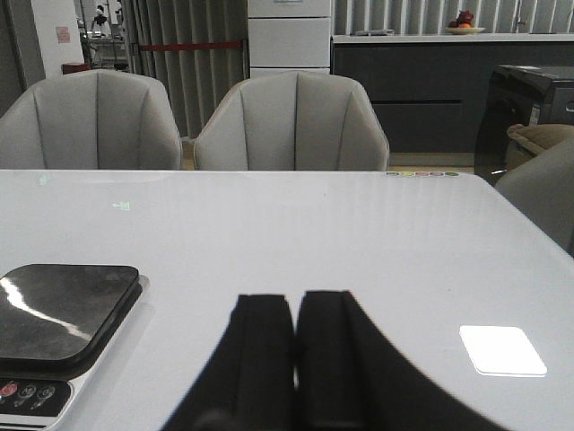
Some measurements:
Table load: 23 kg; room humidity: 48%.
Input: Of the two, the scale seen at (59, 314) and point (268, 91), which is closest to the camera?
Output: the scale seen at (59, 314)
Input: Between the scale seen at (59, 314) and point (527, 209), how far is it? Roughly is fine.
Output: 28 inches
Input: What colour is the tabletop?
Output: The tabletop is white.
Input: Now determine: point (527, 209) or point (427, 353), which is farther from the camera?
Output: point (527, 209)
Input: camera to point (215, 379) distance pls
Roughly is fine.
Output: 3 inches
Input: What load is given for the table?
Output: 23 kg
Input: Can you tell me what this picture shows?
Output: A white table with a flat black device on its left side, padded chairs around it, dark cabinets and a curtain behind, and the dark jaws of a gripper at the bottom.
